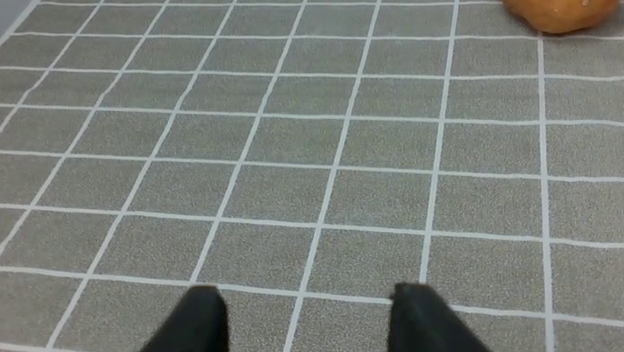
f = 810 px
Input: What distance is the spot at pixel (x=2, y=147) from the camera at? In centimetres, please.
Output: Its depth is about 39 cm.
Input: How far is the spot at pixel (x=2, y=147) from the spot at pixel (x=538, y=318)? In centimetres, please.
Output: It's about 26 cm.
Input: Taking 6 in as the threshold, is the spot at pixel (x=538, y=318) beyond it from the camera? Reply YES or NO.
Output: YES
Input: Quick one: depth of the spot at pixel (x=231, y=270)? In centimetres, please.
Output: 32 cm from the camera.
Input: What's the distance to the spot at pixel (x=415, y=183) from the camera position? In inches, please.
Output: About 14 in.
